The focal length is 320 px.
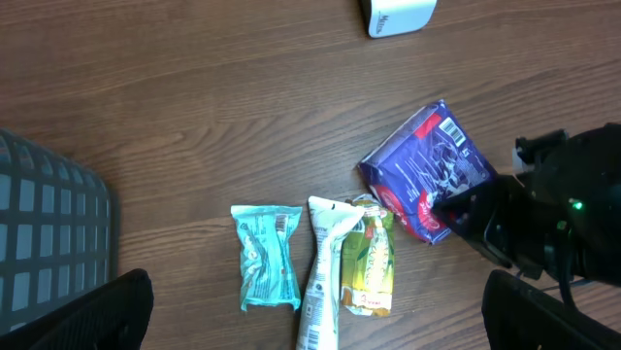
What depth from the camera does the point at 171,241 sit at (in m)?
0.404

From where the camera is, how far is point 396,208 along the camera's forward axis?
36.8 cm

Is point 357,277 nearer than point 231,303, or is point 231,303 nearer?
point 357,277

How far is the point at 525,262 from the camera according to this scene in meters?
0.281

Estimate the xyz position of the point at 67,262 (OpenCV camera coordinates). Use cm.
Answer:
(-22.4, 7.8, 28.5)

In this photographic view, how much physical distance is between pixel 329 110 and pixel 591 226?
12.17 inches

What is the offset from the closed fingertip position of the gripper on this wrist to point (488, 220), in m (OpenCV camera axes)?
(0.159, 0.006, 0.185)

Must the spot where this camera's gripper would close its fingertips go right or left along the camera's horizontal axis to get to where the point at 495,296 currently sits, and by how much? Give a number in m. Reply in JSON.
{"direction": "right", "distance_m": 0.049}

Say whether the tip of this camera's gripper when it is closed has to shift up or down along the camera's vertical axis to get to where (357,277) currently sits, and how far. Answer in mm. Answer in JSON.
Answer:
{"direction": "down", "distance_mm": 82}

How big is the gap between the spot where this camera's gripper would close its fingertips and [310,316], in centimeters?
27.9

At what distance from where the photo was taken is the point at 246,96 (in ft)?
1.439

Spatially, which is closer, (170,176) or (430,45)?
(170,176)

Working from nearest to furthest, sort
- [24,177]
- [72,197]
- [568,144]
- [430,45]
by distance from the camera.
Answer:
[568,144]
[24,177]
[72,197]
[430,45]

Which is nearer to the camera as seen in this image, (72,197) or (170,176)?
(72,197)

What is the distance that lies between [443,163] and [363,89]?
155 millimetres

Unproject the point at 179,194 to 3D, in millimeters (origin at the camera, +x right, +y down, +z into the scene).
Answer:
(-175, 25, 414)

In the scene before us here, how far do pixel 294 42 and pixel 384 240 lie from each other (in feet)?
0.992

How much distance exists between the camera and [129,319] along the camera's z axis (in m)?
0.084

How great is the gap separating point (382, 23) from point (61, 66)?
45.6cm

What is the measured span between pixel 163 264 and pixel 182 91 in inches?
9.21

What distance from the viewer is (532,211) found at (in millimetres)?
268

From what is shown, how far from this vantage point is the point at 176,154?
424 mm

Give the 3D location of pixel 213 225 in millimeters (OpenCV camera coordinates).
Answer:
(-127, 63, 408)

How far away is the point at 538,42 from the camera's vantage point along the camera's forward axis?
0.459 m

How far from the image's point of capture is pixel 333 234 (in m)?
0.352

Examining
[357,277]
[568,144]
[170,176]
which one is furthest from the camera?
[170,176]

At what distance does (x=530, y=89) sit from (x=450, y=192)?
0.742ft
